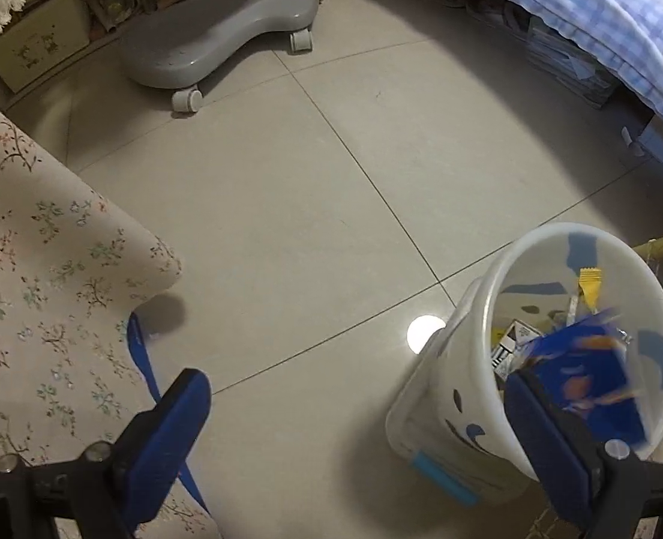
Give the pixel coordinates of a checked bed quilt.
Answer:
(640, 20)

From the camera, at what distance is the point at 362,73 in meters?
0.754

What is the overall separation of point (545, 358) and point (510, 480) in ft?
0.572

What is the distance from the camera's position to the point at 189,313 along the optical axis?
535mm

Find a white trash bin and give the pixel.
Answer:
(448,416)

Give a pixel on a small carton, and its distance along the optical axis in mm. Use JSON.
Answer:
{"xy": [509, 342], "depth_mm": 267}

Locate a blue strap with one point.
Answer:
(146, 368)

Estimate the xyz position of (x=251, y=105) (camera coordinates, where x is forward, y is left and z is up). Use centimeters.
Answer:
(72.1, 17.5, 34.8)

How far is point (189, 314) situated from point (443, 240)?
41.4cm

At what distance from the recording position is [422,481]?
1.394ft

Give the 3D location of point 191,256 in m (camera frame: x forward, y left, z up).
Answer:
(0.575, 0.229, 0.021)

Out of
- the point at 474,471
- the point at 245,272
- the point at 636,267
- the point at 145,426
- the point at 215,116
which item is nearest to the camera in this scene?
the point at 145,426

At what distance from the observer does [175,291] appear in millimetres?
552

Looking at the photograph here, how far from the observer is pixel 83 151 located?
711 mm

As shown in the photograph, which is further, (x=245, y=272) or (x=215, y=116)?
(x=215, y=116)

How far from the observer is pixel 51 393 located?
0.229 metres

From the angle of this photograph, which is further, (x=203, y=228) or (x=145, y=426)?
(x=203, y=228)

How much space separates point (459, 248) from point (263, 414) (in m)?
0.388

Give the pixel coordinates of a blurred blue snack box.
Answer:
(587, 374)

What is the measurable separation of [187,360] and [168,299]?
0.106m

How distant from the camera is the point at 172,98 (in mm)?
755

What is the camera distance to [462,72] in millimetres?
755
